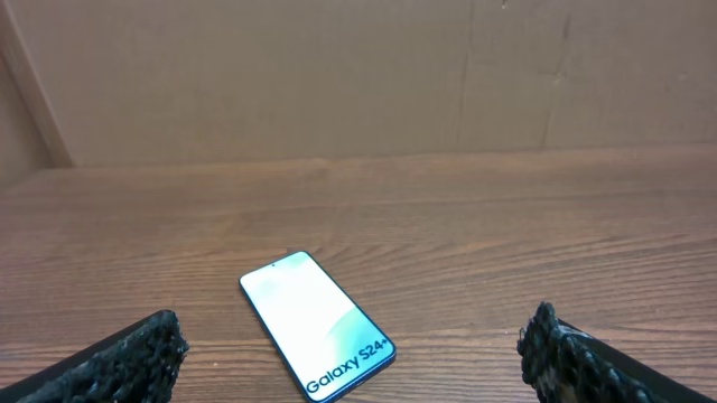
Vertical end effector aim correction toward the phone (wrist cam): down
lateral correction for the phone: left
